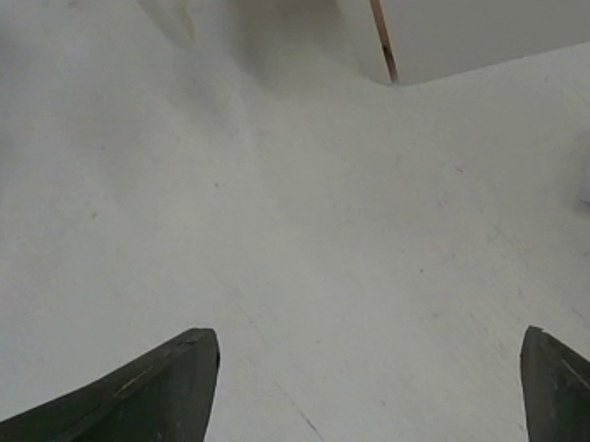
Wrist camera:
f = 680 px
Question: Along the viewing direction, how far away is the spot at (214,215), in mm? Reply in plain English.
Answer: The depth of the spot at (214,215) is 376 millimetres.

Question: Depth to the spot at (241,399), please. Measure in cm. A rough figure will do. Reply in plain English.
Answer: Along the camera's viewing axis, the spot at (241,399) is 34 centimetres out.

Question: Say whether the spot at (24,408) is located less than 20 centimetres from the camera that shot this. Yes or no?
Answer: No.

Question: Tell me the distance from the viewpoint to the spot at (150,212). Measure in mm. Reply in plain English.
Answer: Measured from the camera, the spot at (150,212) is 387 millimetres away.

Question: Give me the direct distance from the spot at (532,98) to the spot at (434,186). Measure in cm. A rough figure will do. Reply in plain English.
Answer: Measured point to point, the spot at (532,98) and the spot at (434,186) are 7 centimetres apart.

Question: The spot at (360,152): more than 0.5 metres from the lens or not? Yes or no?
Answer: No.

